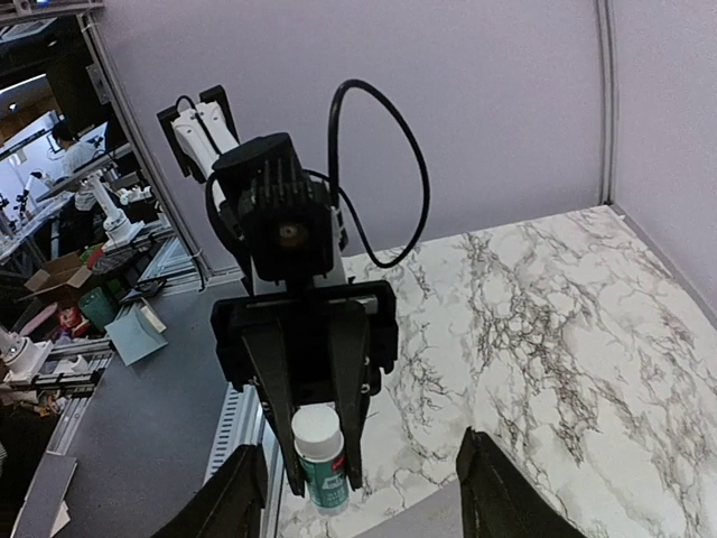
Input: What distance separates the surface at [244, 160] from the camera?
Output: 22.4 cm
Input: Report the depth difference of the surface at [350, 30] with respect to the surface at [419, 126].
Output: -11.1 cm
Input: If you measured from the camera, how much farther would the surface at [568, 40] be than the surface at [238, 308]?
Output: 41.5 cm
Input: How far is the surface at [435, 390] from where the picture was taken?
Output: 52.7 cm
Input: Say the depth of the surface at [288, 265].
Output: 17.1 cm
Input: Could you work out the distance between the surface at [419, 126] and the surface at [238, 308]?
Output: 65.3 cm
